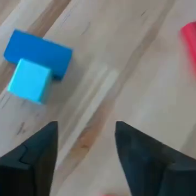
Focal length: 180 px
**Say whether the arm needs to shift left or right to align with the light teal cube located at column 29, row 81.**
Left.

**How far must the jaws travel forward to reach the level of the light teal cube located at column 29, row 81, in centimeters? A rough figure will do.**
5 centimeters.

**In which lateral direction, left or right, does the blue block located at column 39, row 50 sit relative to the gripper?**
Left.

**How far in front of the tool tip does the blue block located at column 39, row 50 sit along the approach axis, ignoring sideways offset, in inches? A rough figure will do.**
3 inches.

